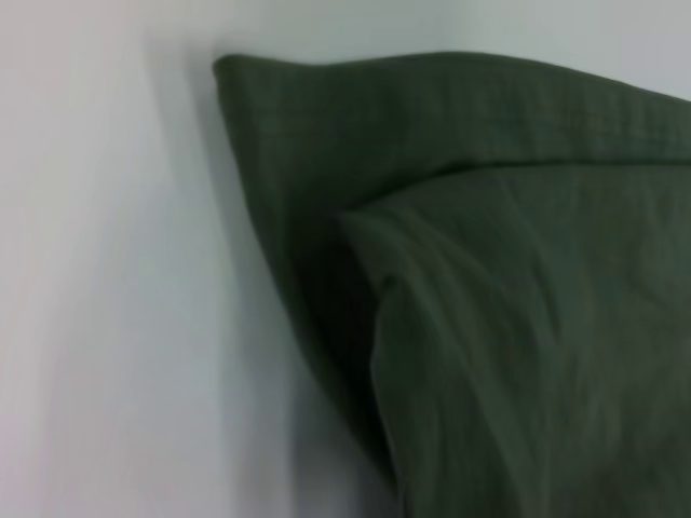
Query: How far from the surface at (137, 130) is the surface at (608, 54)? A rough figure will do.
Result: 21 cm
Query: What is the distance between the camera and the surface at (647, 27)? A rough figure will do.
Result: 30 cm
Query: Of the surface at (608, 54) and the surface at (162, 304), which is a longer way from the camera?
Result: The surface at (608, 54)
